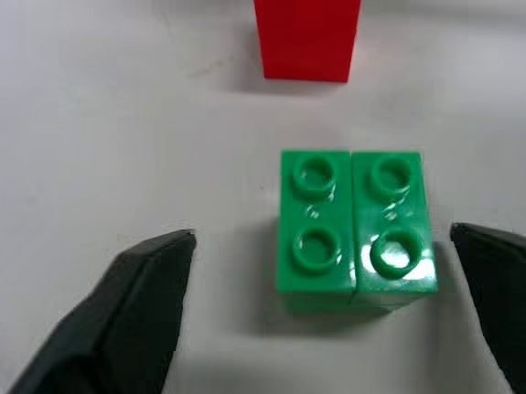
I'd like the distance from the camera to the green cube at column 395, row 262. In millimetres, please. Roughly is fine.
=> 78 millimetres
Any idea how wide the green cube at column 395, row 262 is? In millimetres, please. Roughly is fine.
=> 17 millimetres
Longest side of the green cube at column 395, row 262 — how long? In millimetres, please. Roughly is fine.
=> 37 millimetres
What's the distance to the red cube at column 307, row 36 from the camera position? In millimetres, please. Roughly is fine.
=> 109 millimetres
